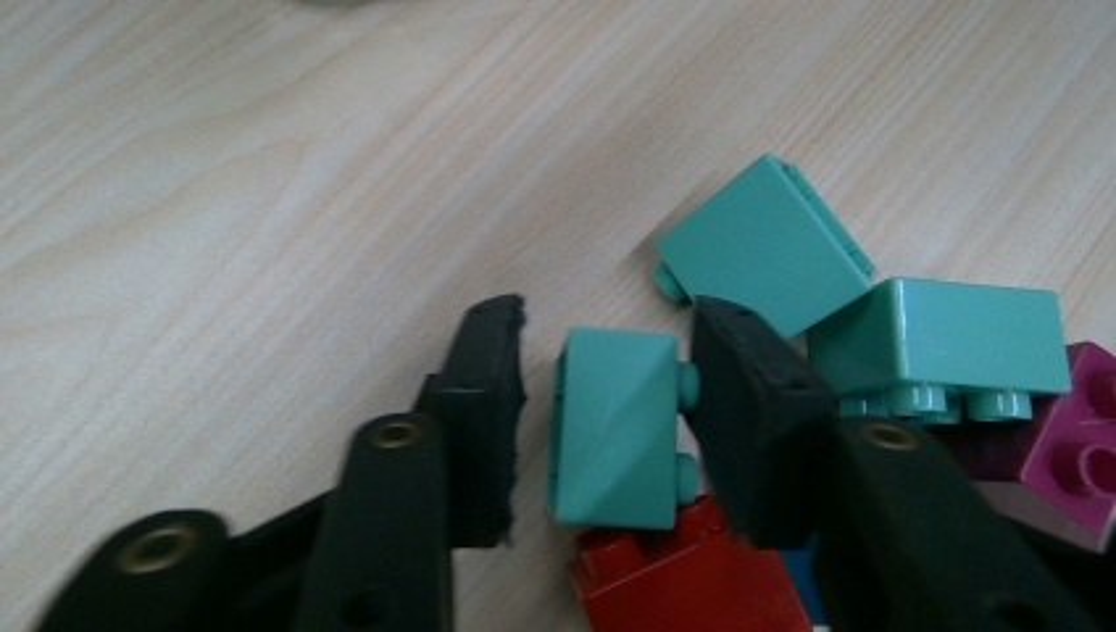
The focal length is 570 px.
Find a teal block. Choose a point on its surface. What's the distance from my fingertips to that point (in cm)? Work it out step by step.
Where the fingertips would meet: at (606, 354), depth ≈ 11.4 cm
Teal block: at (761, 251), depth ≈ 11.0 cm
Forward = object depth - fingertip depth = 11.0 - 11.4 = -0.4 cm
Right of the fingertips ≈ 3.0 cm
Down from the fingertips ≈ -2.0 cm
Total distance = √(forward² + right² + down²) = √((-0.4)² + 3.0² + (-2.0)²) = 3.6 cm
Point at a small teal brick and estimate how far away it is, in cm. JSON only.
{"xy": [940, 351], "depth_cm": 10.0}
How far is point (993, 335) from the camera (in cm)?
10.1
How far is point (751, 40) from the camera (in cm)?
15.3
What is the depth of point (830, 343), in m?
0.120
